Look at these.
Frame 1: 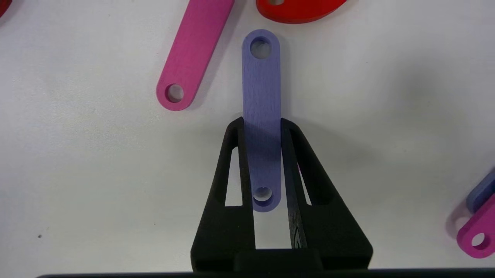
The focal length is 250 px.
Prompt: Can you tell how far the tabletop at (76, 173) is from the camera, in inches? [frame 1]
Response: 5.1

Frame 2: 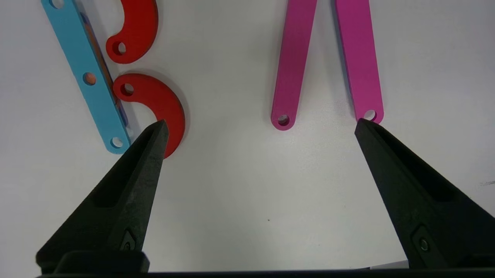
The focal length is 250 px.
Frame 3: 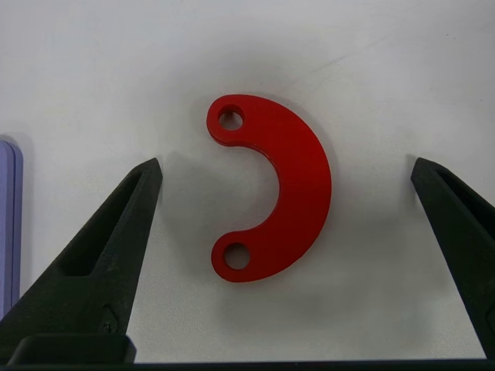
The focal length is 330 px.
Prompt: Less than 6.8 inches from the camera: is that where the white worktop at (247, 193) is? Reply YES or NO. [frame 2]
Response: NO

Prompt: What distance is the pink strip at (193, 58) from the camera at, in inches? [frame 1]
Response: 4.6

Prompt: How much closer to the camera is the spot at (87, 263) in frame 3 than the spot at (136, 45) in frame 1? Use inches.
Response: 1.5

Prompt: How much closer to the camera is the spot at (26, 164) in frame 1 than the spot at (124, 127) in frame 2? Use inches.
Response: 2.4

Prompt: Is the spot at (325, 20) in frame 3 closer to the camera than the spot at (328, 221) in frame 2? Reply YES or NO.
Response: YES

